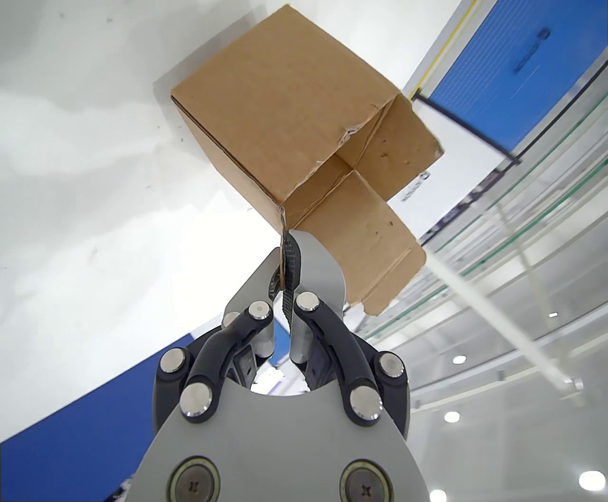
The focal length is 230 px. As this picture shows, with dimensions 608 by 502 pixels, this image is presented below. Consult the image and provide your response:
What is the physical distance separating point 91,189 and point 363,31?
26.2 centimetres

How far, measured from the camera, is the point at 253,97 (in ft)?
0.337

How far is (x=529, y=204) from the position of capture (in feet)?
11.173

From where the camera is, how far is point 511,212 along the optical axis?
362.9 cm

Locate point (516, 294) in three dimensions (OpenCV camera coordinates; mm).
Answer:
(4100, 895, 3743)

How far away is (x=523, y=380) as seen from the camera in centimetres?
342.7

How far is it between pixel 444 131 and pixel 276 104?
2.909m

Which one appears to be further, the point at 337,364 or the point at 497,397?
the point at 497,397

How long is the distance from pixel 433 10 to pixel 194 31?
0.318m

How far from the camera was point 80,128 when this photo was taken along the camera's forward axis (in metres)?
0.113

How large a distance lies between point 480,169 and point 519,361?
149.96 inches

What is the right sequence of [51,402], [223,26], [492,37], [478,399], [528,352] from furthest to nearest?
[478,399], [528,352], [492,37], [51,402], [223,26]

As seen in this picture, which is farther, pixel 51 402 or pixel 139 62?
pixel 51 402

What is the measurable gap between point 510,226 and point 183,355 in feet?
17.649

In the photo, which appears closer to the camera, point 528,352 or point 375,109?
point 375,109

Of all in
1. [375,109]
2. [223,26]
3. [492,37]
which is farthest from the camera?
[492,37]

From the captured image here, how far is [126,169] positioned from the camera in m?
0.145

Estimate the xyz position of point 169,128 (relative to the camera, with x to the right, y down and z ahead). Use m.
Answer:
(-0.077, -0.075, 0.146)

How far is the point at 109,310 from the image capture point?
22.9 centimetres

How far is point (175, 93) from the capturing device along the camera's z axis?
10.5 cm

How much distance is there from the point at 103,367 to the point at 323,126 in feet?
1.275

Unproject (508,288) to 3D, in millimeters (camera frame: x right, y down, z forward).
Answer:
(4026, 804, 3821)

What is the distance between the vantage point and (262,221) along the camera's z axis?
33.1 centimetres
